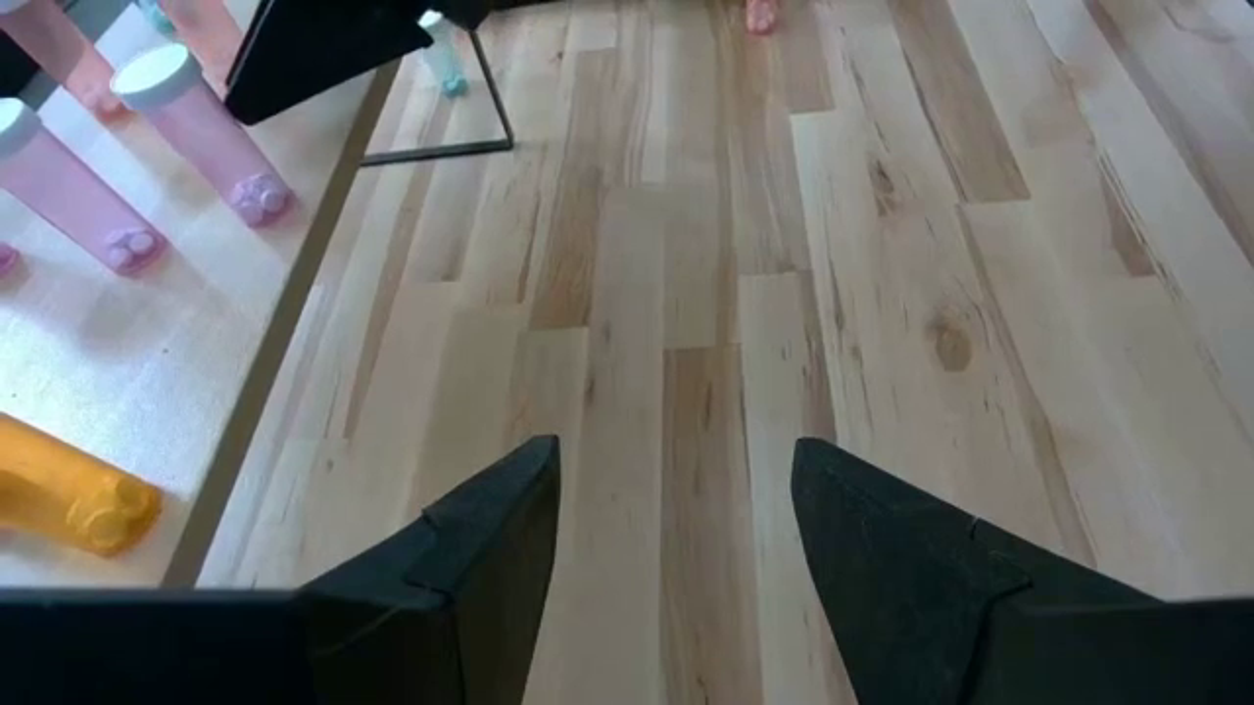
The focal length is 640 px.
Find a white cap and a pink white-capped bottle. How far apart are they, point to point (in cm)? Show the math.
White cap: at (153, 79), depth ≈ 20.8 cm
Pink white-capped bottle: at (75, 75), depth ≈ 30.0 cm
Difference in the image plane ≈ 11.5 cm
Depth difference = 30.0 − 20.8 = 9.2 cm
Distance = √(difference in the image plane² + depth difference²) = √(11.5² + 9.2²) = 14.7 cm
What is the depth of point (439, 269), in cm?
42.7
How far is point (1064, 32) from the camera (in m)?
0.450
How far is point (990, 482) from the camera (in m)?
0.294
